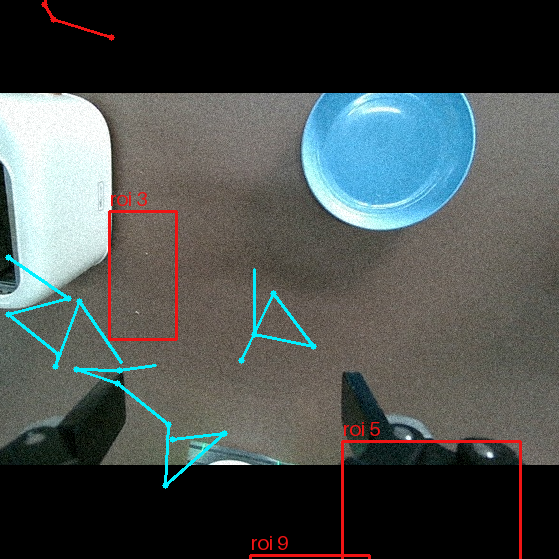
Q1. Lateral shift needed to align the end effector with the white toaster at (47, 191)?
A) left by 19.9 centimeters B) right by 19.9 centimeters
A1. A) left by 19.9 centimeters

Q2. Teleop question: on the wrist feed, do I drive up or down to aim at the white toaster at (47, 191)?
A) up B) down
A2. A) up

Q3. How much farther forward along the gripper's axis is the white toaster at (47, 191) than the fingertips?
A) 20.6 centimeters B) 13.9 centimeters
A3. A) 20.6 centimeters

